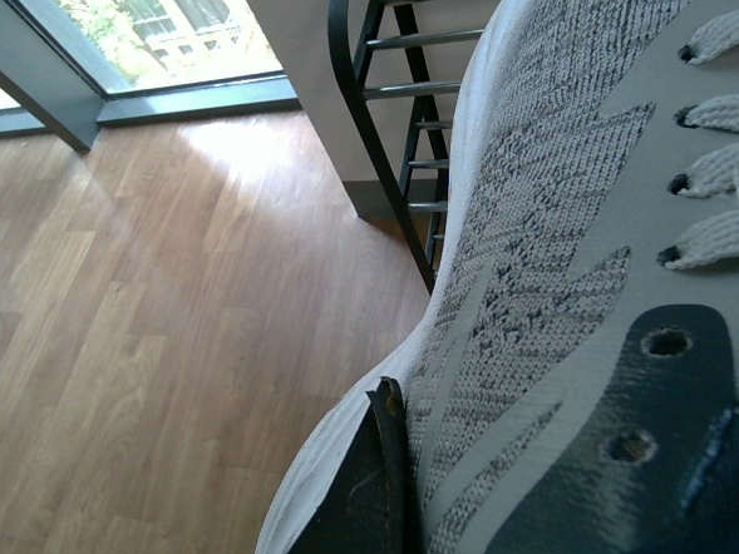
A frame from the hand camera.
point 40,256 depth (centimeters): 113.5
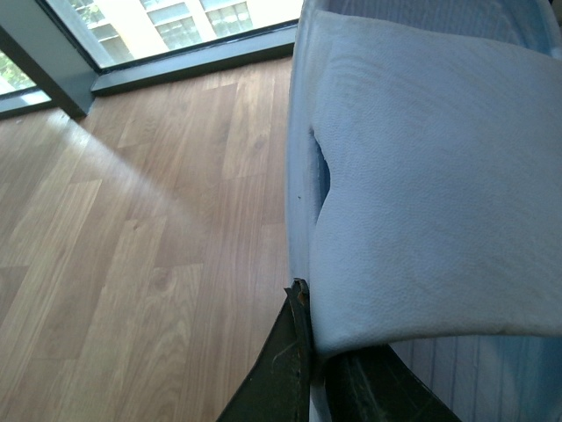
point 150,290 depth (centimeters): 62.7
